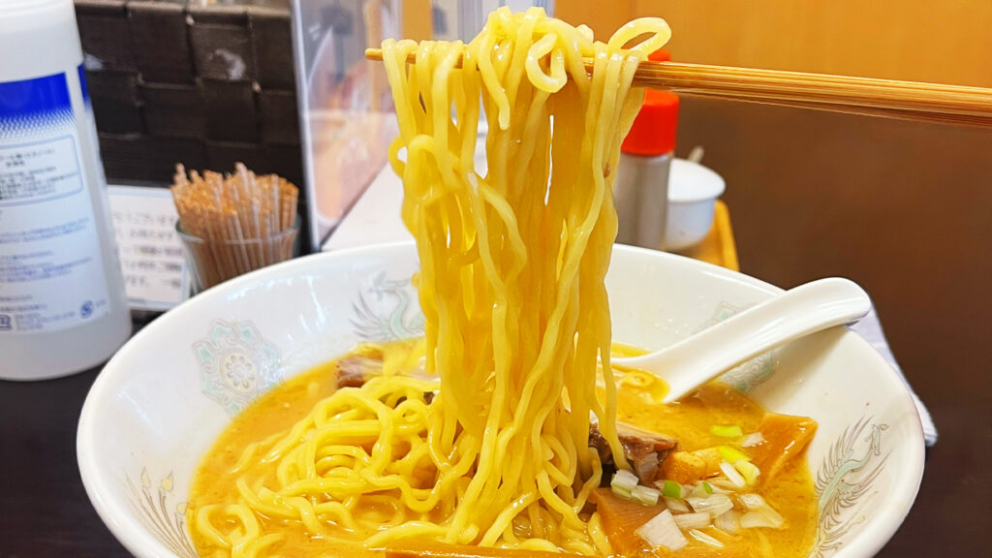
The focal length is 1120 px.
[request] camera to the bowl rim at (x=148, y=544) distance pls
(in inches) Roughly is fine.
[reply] Roughly 11 in
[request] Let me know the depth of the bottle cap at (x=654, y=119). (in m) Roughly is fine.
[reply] Roughly 0.45 m
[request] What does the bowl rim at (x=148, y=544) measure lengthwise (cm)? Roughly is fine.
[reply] Roughly 22 cm
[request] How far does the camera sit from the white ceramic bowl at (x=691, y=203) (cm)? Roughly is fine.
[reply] Roughly 48 cm
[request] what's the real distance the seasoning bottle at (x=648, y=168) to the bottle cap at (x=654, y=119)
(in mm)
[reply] Roughly 20 mm
